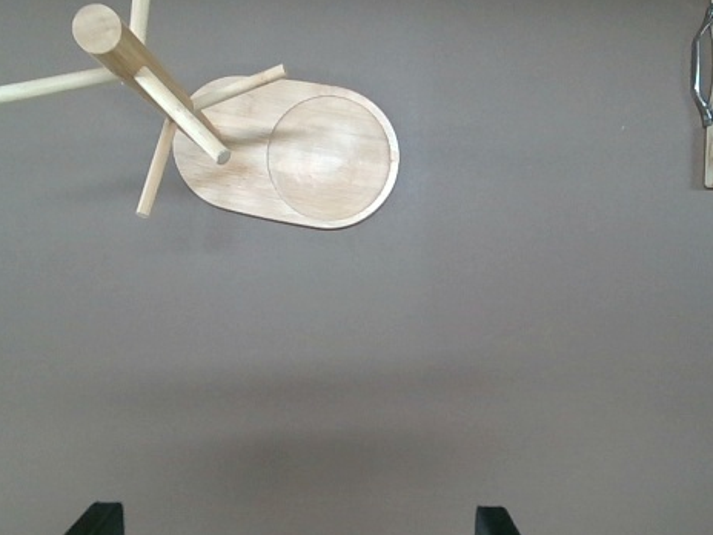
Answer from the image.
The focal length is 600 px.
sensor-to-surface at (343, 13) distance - 58 centimetres
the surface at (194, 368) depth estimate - 59 centimetres
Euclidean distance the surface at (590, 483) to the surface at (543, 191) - 31 centimetres
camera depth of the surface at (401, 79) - 59 centimetres
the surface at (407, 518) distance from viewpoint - 60 centimetres
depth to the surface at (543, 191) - 60 centimetres
